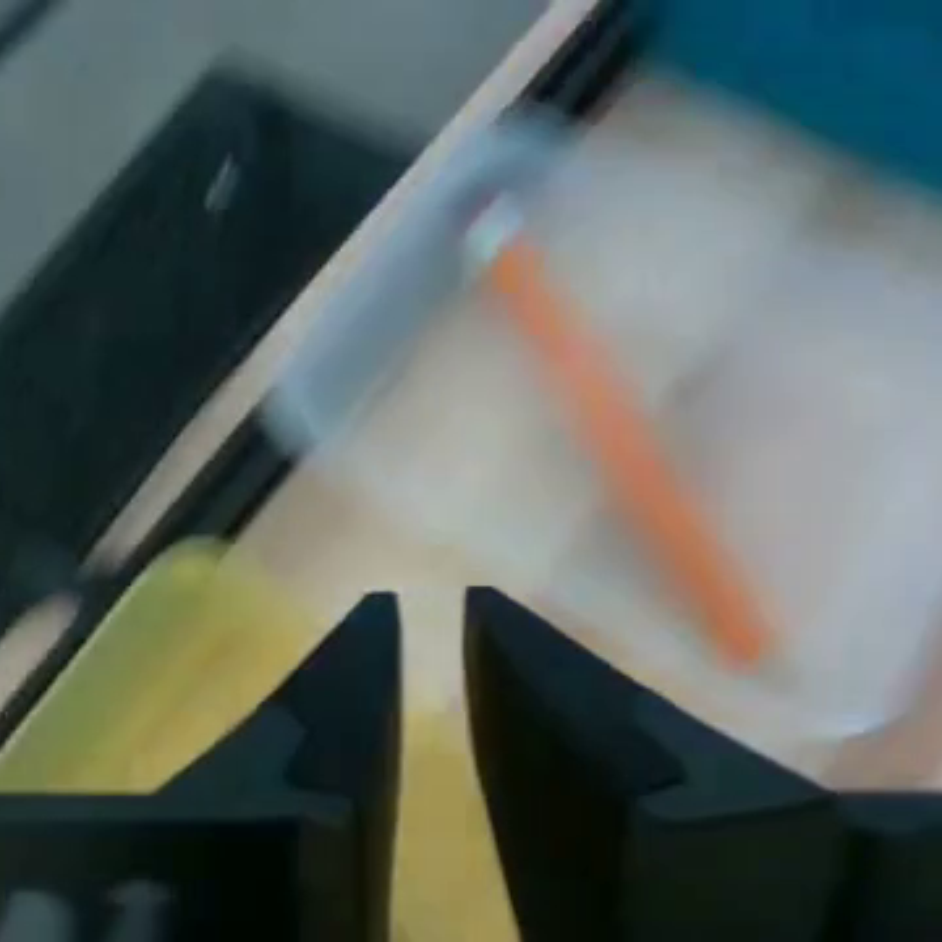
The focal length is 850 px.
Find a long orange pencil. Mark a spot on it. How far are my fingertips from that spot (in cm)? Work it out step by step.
Where the fingertips would meet: at (427, 628), depth ≈ 11.0 cm
Long orange pencil: at (650, 498), depth ≈ 28.2 cm
Forward = object depth − fingertip depth = 28.2 − 11.0 = 17.2 cm
Right of the fingertips ≈ 9.0 cm
Down from the fingertips ≈ -1.3 cm
Distance = √(forward² + right² + down²) = √(17.2² + 9.0² + (-1.3)²) = 19.5 cm
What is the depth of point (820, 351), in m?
0.30
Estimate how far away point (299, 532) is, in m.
0.30
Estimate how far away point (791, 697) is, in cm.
26.1
